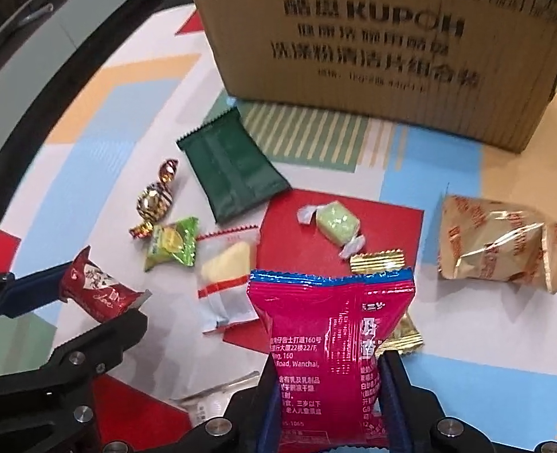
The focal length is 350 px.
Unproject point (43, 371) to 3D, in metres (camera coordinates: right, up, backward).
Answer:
(-0.090, -0.049, -0.101)

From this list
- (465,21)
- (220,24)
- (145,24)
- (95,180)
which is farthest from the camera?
(145,24)

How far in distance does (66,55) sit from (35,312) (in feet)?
4.104

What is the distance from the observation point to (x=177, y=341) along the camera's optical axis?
200mm

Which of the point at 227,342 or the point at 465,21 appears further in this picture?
the point at 227,342

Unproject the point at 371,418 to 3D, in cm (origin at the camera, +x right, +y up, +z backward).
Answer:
(2.6, -5.7, -9.1)

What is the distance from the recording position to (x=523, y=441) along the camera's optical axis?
0.126 meters

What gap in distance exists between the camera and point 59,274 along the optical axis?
164 mm

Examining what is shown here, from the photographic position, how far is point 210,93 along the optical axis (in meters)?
0.304

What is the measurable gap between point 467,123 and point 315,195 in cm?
11.4

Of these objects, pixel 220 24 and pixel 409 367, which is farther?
pixel 220 24

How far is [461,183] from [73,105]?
0.438 m

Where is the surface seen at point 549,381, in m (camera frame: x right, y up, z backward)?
(0.146, -0.082, -0.136)

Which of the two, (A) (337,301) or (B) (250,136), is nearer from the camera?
(A) (337,301)

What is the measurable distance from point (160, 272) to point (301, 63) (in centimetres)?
16.6

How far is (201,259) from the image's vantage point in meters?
0.218

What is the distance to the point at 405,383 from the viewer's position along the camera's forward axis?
0.084 metres

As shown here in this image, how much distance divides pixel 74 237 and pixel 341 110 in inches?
9.41

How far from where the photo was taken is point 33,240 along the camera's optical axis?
281mm

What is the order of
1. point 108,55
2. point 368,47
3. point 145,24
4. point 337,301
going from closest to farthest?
1. point 337,301
2. point 368,47
3. point 145,24
4. point 108,55

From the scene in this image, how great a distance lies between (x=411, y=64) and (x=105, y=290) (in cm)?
20.7

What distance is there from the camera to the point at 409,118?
0.227 m

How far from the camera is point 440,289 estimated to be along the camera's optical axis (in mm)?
178
